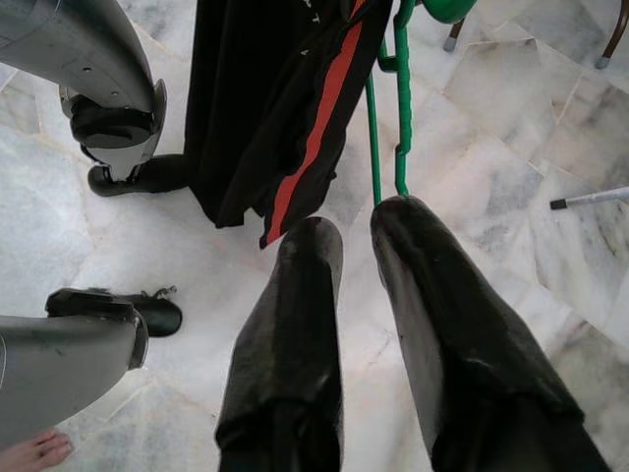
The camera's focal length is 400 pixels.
* **the point at (533, 235) camera distance:** 948 mm.
* **true distance the point at (548, 132) to the point at (533, 235):** 276 mm.
* **estimated depth of the point at (87, 425):** 663 mm.
* **3D distance between the point at (146, 383) and the point at (87, 425):** 109 mm.
* **camera range to the point at (605, 61):** 1055 mm.
* **the point at (611, 64) camera range:** 1085 mm.
* **farther target (the point at (146, 383), the point at (548, 132)):** The point at (548, 132).
